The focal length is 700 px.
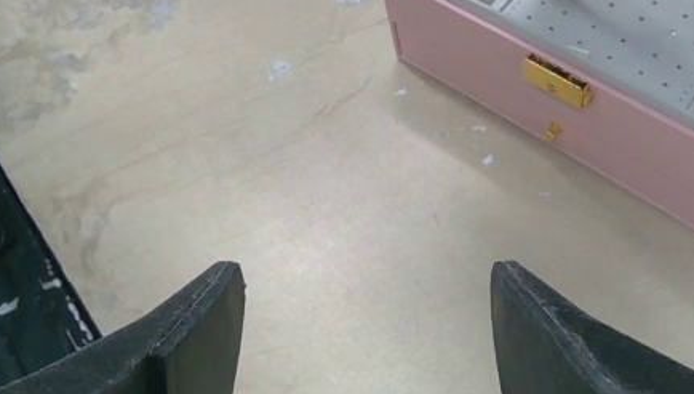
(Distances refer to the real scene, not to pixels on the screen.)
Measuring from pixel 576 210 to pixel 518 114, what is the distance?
6.2 centimetres

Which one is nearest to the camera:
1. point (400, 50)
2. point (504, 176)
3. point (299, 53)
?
point (504, 176)

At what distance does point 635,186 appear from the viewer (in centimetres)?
35.6

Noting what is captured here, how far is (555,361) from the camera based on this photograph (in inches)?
3.75

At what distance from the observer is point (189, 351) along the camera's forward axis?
105mm

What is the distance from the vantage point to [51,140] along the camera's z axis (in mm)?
465

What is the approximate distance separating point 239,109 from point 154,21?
10.7 cm

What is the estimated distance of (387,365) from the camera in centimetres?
35.4

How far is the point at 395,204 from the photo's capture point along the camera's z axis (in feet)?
1.29

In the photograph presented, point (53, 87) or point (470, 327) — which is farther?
point (53, 87)

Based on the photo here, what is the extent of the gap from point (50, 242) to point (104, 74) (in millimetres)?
124

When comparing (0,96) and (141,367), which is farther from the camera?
(0,96)

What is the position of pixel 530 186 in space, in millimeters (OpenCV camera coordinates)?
(102, -6, 381)

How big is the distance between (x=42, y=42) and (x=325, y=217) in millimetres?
264

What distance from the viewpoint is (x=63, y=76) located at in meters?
0.49

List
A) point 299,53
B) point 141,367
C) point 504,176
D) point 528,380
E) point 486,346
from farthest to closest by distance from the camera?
point 299,53 → point 504,176 → point 486,346 → point 528,380 → point 141,367

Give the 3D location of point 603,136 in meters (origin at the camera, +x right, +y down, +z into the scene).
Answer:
(0.128, -0.030, 0.343)

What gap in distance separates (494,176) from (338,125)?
101 millimetres

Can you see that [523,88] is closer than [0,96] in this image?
Yes

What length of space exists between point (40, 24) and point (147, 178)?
17.2 centimetres

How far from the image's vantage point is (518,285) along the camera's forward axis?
12.2 cm

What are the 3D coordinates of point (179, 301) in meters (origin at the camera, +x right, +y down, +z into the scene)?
(-0.028, 0.018, 0.118)

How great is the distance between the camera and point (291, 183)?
0.41 m
